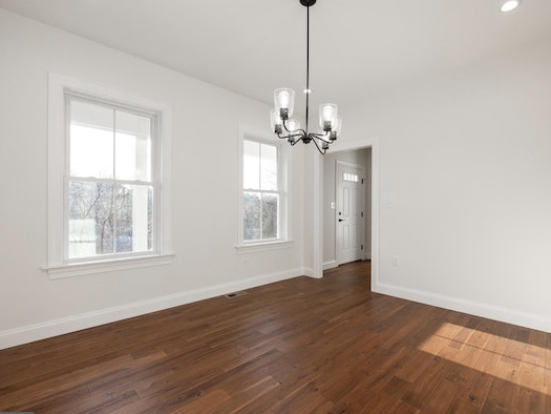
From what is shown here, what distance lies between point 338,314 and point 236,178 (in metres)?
2.32

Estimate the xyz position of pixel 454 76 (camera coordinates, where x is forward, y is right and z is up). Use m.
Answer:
(3.25, 2.17, 1.57)

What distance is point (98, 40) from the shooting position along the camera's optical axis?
304 centimetres

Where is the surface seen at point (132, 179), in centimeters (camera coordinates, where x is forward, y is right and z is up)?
(341, -164, 32)

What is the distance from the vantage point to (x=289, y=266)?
16.0 feet

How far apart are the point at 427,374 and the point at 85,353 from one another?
2.74 m

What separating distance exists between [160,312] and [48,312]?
100cm

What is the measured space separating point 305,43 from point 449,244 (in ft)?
9.28

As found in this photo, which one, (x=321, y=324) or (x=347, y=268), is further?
(x=347, y=268)

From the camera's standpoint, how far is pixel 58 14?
2.66 meters

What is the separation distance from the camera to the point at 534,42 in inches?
106

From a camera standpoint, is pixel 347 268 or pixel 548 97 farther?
pixel 347 268

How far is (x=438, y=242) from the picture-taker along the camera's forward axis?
3.38m

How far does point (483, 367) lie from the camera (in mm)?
2029

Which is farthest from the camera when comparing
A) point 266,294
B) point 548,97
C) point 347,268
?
point 347,268

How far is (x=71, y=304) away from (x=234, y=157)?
98.6 inches

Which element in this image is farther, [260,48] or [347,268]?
[347,268]

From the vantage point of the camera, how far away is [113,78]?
10.5ft

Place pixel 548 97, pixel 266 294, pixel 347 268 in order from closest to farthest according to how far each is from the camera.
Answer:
1. pixel 548 97
2. pixel 266 294
3. pixel 347 268

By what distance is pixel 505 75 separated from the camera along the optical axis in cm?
288

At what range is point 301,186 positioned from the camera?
16.5 ft

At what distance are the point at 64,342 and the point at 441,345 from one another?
11.1 feet

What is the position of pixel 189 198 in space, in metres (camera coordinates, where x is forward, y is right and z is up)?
(3.71, -1.09, 0.11)
